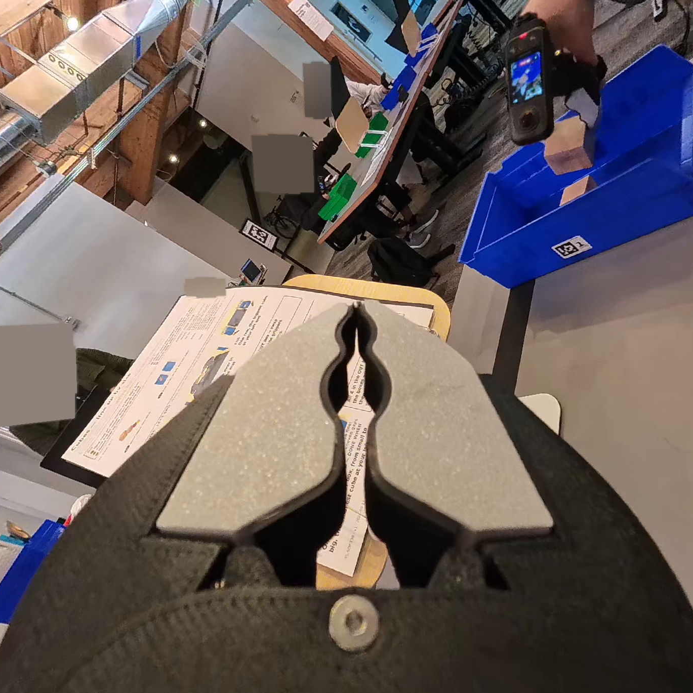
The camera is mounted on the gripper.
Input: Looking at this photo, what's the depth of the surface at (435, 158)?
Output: 3.23 meters.
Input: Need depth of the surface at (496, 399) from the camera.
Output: Looks like 0.09 meters.
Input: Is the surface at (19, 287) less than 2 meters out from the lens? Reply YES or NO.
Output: NO.
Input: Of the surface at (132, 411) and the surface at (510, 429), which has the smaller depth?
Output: I'd say the surface at (510, 429).
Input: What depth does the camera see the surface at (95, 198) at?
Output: The surface at (95, 198) sits about 4.44 meters away.
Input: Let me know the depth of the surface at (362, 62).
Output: Maybe 4.11 meters.
